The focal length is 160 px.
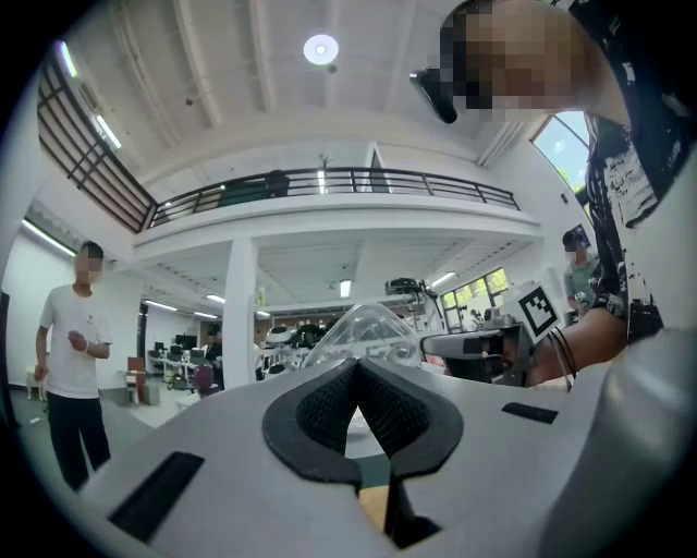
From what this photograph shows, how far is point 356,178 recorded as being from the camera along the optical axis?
245.9 cm

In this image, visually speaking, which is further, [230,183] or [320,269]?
[320,269]

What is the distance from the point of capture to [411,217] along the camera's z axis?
204.9 centimetres

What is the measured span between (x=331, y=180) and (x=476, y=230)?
246.8 centimetres

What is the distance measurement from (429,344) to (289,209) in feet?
6.794

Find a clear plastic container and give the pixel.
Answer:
(365, 332)

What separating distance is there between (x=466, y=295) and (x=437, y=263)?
331.1cm

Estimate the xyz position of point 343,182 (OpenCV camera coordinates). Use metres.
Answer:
(-0.148, -1.582, 2.478)

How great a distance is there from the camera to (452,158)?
3.438 m

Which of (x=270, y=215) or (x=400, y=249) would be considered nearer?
(x=270, y=215)

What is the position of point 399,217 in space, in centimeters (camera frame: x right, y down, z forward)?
(60.4, -79.8, 202.5)

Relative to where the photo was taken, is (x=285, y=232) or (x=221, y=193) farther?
(x=221, y=193)

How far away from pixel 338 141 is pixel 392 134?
1.372 m

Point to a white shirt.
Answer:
[71, 372]

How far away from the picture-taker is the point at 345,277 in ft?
13.587

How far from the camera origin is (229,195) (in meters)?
2.193

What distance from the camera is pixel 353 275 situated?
4.070 m

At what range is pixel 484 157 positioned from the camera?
10.657 ft

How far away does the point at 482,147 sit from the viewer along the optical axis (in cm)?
351.8
